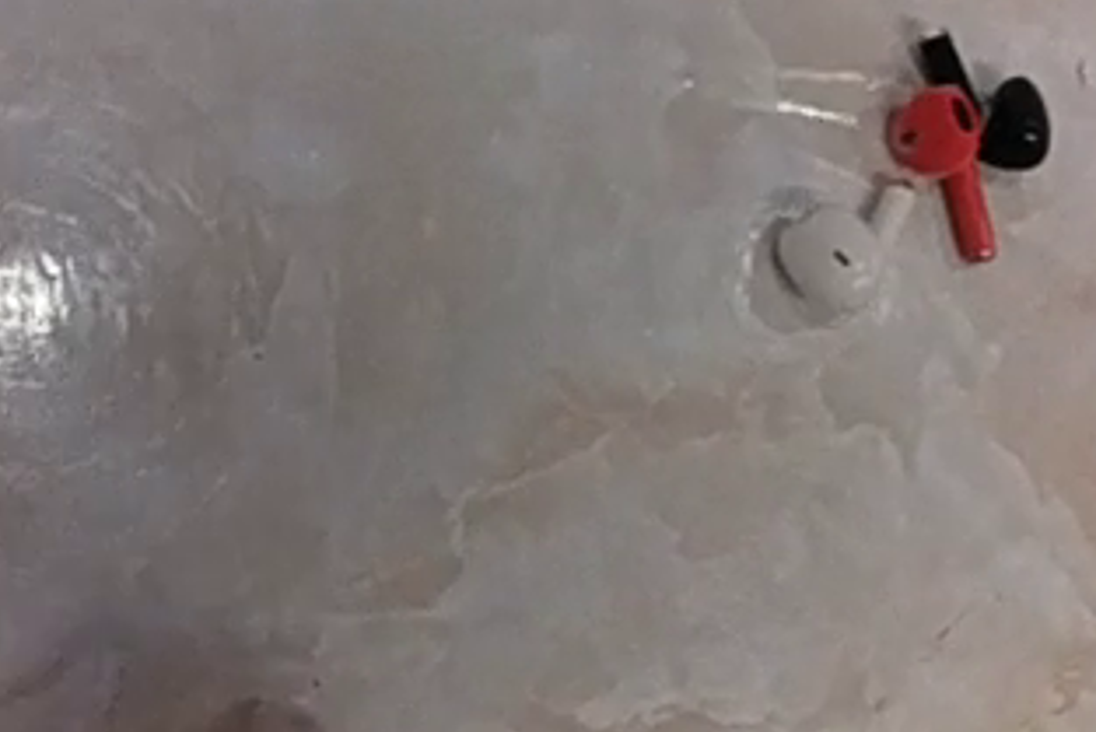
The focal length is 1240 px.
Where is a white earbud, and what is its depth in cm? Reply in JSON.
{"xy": [828, 250], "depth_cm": 19.4}
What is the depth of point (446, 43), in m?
0.184
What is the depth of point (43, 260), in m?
0.151
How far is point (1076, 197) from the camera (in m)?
0.237
